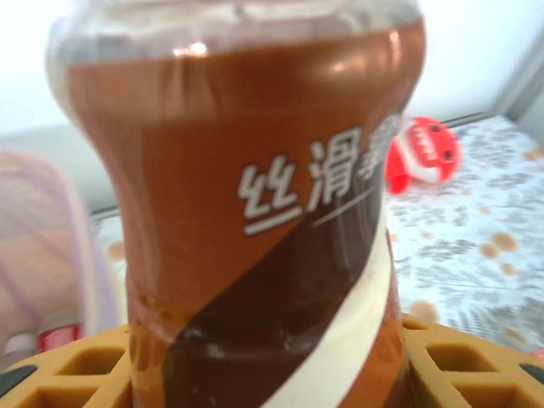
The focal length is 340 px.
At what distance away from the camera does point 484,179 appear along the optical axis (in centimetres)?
65.9

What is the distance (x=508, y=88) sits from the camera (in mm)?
790

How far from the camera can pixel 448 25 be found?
0.587 metres

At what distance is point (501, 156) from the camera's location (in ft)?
2.298

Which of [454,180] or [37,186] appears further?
[454,180]

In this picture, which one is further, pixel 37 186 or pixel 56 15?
pixel 56 15

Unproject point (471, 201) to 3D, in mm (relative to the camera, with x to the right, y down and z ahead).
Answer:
(383, -6, 626)

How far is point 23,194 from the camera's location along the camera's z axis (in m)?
0.275

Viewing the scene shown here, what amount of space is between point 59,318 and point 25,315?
1.46 inches

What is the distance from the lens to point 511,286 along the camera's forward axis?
1.718 feet

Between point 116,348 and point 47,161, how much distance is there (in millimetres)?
232

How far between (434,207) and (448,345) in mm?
607

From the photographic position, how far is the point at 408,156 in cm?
59.4

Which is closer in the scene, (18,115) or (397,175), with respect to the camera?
(18,115)

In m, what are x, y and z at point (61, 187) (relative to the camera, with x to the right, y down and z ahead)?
(-0.152, -0.012, 0.244)

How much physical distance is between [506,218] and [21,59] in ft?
2.563

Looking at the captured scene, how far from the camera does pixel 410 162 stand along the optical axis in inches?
23.45
